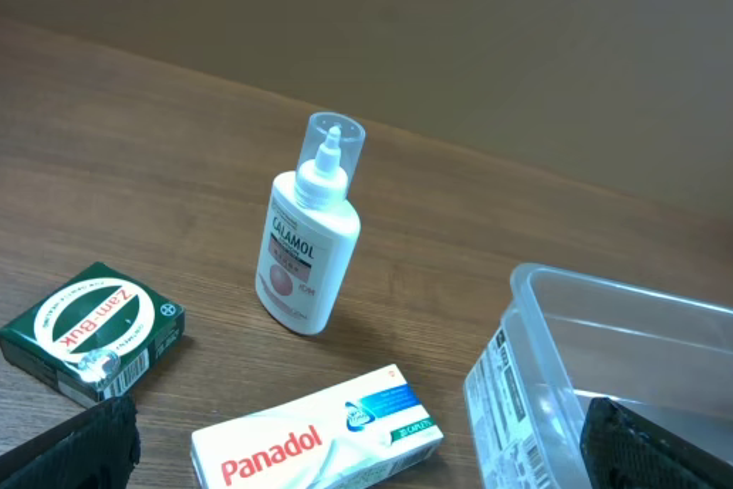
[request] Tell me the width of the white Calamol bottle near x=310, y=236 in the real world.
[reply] 56 millimetres.
